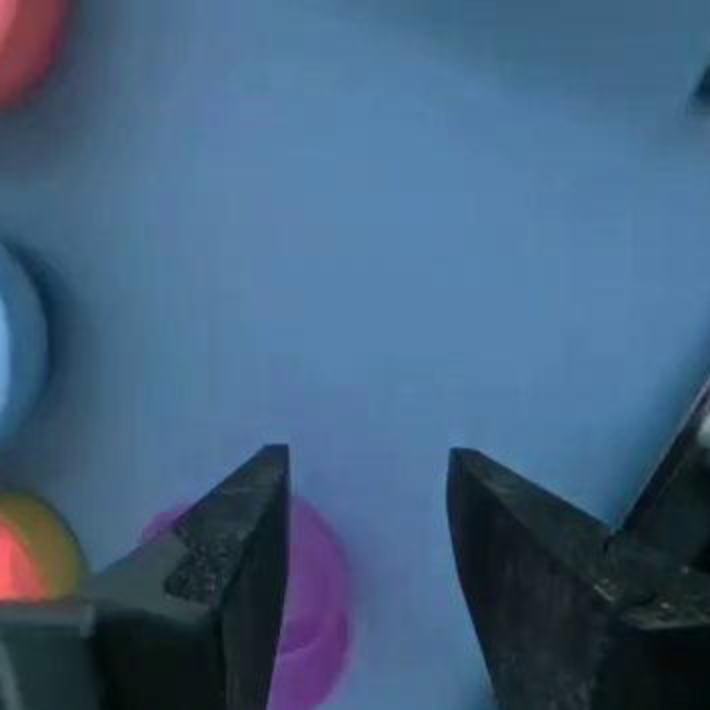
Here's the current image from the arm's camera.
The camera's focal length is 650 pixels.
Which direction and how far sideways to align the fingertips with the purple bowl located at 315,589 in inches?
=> Left: 0.3 in
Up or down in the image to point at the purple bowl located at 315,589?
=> Down
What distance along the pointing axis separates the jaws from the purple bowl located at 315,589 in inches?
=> 6.0 in
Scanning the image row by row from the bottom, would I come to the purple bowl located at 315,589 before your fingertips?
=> Yes
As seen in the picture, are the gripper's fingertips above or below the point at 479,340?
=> Below
